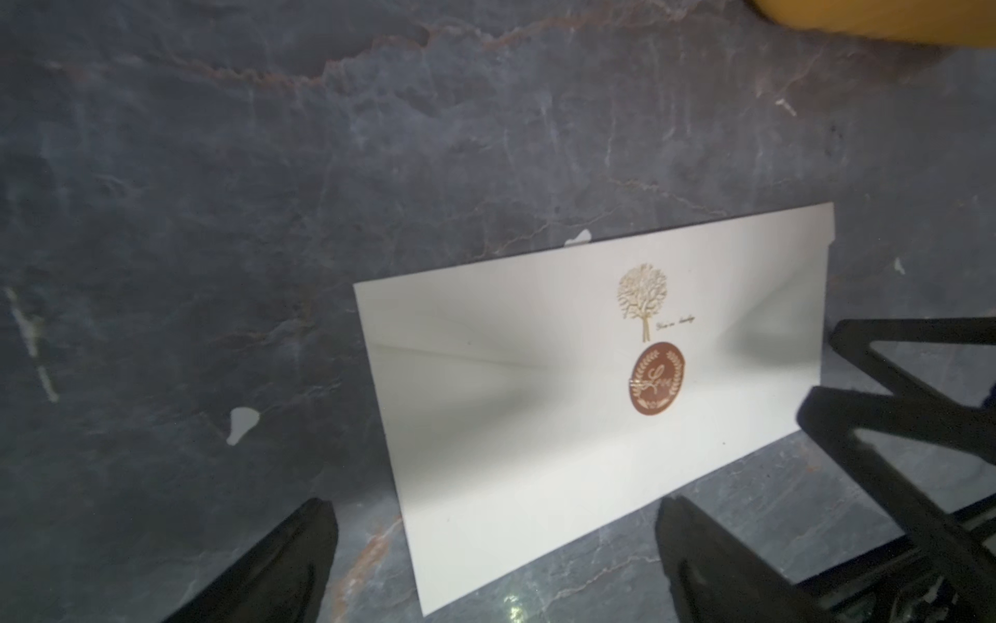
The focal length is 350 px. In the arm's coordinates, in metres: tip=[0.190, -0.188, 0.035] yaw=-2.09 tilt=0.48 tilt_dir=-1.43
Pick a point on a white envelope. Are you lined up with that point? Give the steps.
White envelope: pixel (527, 450)
Going straight down, the gripper lands at: (462, 453)
Offset right in the picture ≈ 0.025 m
Offset up in the picture ≈ -0.005 m
Picture right, in the arm's axes = (cos(yaw), sin(yaw)) = (cos(-2.09), sin(-2.09)) = (-0.496, -0.868)
Picture up, in the arm's axes = (-sin(yaw), cos(yaw)) = (0.868, -0.496)
Move = offset right * picture right + offset up * picture up = 0.025 * (-0.496, -0.868) + (-0.005) * (0.868, -0.496) = (-0.017, -0.019) m
Goal = tip + move = (0.190, -0.188) + (-0.017, -0.019) = (0.173, -0.207) m
Distance to move = sqrt((-0.017)^2 + (-0.019)^2) = 0.025 m
Lined up (within 0.02 m)? 0.025 >= 0.02, so no
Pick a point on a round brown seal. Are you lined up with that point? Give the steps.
Round brown seal: pixel (659, 373)
Going straight down, the gripper lands at: (462, 453)
Offset right in the picture ≈ 0.087 m
Offset up in the picture ≈ 0.017 m
Picture right, in the arm's axes = (cos(yaw), sin(yaw)) = (cos(-2.09), sin(-2.09)) = (-0.496, -0.868)
Picture up, in the arm's axes = (-sin(yaw), cos(yaw)) = (0.868, -0.496)
Move = offset right * picture right + offset up * picture up = 0.087 * (-0.496, -0.868) + 0.017 * (0.868, -0.496) = (-0.028, -0.084) m
Goal = tip + move = (0.190, -0.188) + (-0.028, -0.084) = (0.162, -0.272) m
Distance to move = sqrt((-0.028)^2 + (-0.084)^2) = 0.089 m
Lined up (within 0.02 m)? 0.089 >= 0.02, so no
